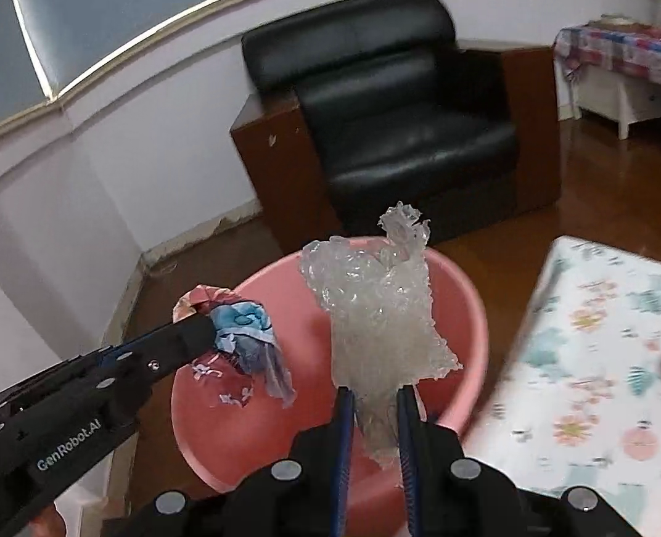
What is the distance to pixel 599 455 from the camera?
15.0 cm

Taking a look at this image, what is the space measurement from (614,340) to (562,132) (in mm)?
1810

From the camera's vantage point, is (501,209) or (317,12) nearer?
(501,209)

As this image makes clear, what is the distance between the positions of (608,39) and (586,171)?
68.7 centimetres

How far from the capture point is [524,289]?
0.882m

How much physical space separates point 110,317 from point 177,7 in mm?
1290

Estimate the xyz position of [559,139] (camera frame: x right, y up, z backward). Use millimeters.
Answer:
(676, 411, -951)

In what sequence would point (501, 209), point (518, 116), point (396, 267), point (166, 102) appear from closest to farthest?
point (396, 267) → point (518, 116) → point (501, 209) → point (166, 102)

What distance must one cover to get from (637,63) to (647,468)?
171.0cm

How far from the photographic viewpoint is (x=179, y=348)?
0.504 feet

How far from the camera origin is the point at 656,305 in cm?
19.5

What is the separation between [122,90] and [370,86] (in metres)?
1.037

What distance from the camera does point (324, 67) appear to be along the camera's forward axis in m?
1.247

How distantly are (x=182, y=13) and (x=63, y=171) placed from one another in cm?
79.5

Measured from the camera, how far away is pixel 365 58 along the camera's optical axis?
1.242 meters

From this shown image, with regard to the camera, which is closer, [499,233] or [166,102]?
[499,233]

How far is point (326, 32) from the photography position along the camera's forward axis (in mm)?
1209

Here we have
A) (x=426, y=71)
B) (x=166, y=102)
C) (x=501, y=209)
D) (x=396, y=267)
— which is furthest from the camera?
(x=166, y=102)

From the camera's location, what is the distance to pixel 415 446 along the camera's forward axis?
8.3 cm

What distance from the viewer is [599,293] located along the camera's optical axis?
22.5cm

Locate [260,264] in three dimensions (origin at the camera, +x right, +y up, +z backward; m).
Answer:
(-0.261, 0.016, -1.401)

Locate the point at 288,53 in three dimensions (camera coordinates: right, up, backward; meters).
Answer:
(-0.171, 0.784, -1.224)

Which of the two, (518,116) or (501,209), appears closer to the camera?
(518,116)
